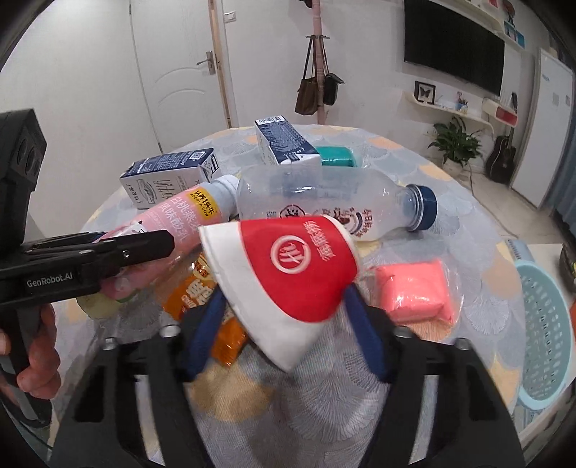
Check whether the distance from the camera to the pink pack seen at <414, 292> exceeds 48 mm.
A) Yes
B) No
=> A
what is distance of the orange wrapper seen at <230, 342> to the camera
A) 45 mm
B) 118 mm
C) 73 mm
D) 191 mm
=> B
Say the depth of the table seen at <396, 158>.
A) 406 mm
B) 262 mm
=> B
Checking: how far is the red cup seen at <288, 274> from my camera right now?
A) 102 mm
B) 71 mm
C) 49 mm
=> A
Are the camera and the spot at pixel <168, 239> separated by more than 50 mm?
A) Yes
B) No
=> A
